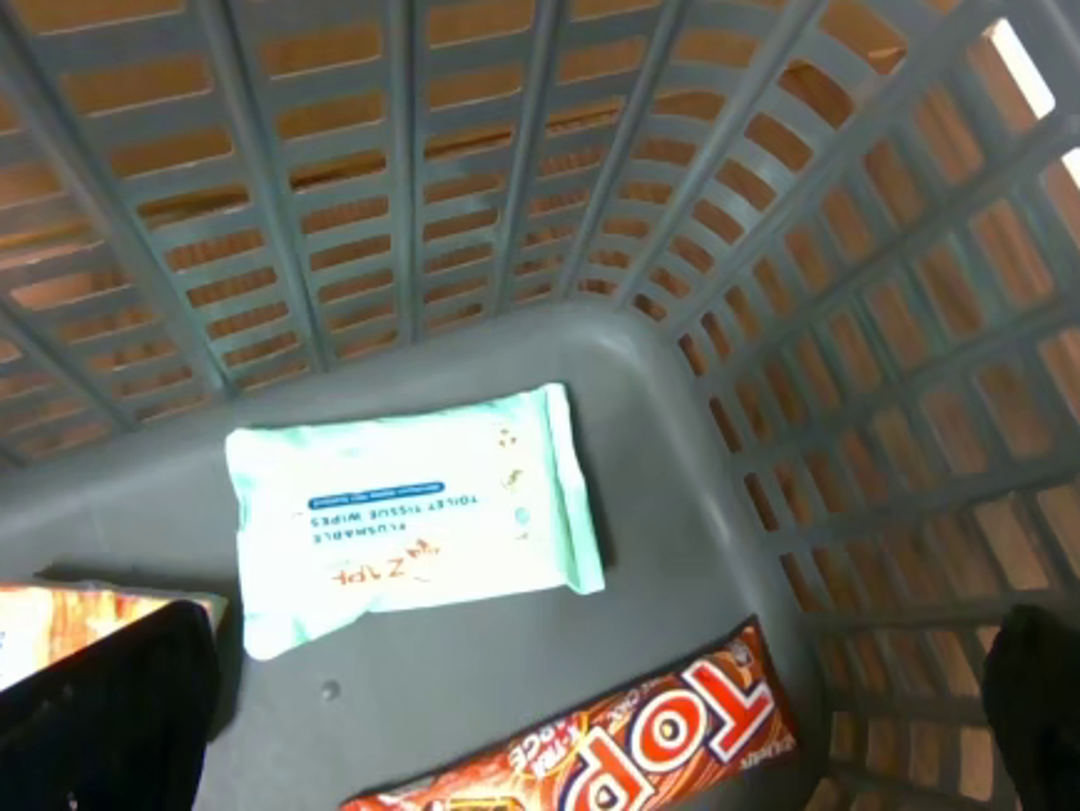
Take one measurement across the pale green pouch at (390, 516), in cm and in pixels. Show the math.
Actual size: about 12.8 cm
Edge pixels: (241, 546), (582, 478)
Apparent size = sqrt((582 - 241)^2 + (546 - 478)^2) = 348 px
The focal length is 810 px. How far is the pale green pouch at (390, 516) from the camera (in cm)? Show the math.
Depth = focal length * actual size / apparent size = 810 * 12.8 / 348 = 29.8 cm
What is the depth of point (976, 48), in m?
0.181
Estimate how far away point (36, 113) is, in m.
0.153
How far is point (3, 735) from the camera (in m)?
0.064
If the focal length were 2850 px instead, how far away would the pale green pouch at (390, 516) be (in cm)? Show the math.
Depth = focal length * actual size / apparent size = 2850 * 12.8 / 348 = 104.8 cm
